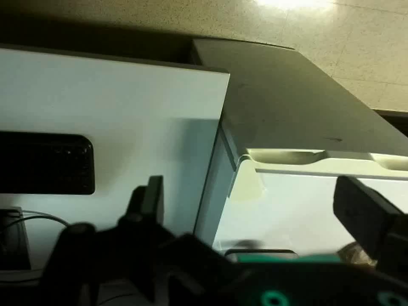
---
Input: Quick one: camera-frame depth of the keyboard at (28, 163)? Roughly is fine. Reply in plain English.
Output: The range from the camera to the keyboard at (28, 163) is 735 millimetres.
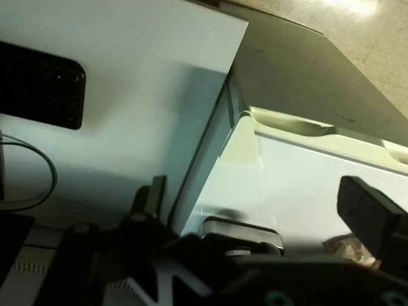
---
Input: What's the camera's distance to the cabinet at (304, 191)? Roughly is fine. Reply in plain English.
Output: The cabinet at (304, 191) lies at roughly 702 millimetres from the camera.
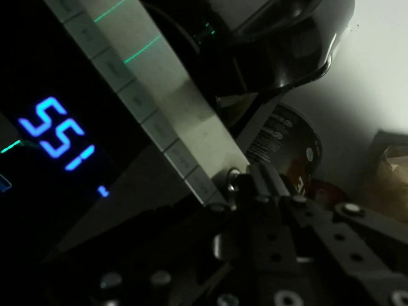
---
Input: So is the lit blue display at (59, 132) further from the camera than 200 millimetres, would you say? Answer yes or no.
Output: No.
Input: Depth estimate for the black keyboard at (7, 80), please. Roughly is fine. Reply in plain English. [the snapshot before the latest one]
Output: The distance between the lens and the black keyboard at (7, 80) is 682 millimetres.
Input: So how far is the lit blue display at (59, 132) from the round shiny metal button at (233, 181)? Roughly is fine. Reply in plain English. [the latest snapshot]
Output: The Euclidean distance from the lit blue display at (59, 132) to the round shiny metal button at (233, 181) measures 89 millimetres.
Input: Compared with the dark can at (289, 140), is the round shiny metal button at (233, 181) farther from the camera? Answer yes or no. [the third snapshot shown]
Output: No.
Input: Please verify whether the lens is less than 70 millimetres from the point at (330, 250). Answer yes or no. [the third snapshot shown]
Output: No.
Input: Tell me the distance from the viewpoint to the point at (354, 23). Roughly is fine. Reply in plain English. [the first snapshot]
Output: From the lens, the point at (354, 23) is about 1419 millimetres away.
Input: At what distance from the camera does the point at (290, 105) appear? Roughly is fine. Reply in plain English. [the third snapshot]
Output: Measured from the camera, the point at (290, 105) is 437 millimetres away.
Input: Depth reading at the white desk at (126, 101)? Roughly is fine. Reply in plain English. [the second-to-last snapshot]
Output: Relative to the camera, the white desk at (126, 101) sits at a depth of 731 millimetres.
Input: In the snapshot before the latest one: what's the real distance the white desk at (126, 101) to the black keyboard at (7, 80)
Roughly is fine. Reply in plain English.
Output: The white desk at (126, 101) and the black keyboard at (7, 80) sit about 261 millimetres from each other.
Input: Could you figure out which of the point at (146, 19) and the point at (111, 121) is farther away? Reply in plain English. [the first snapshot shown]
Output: Of the point at (146, 19) and the point at (111, 121), the one with the larger depth is the point at (146, 19).
